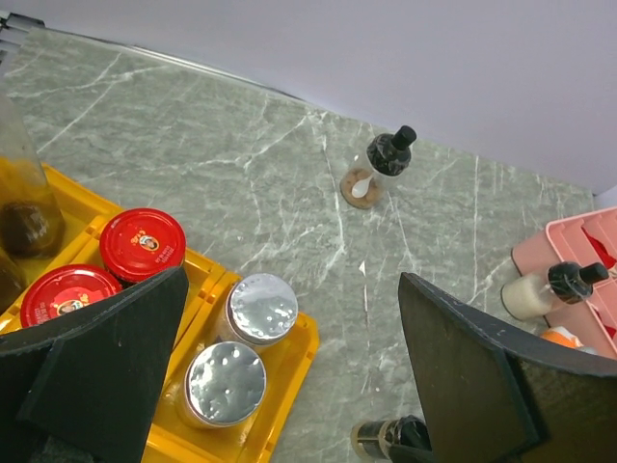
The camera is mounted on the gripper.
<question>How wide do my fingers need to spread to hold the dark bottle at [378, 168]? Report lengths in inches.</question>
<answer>Roughly 2 in.</answer>
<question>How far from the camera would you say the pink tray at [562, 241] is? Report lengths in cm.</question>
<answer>63 cm or so.</answer>
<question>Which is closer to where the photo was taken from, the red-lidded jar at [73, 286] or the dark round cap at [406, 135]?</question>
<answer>That would be the red-lidded jar.</answer>
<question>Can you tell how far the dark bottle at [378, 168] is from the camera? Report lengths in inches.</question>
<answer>Roughly 20 in.</answer>
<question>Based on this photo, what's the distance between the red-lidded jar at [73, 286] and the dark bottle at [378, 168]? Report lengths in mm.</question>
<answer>Roughly 377 mm.</answer>
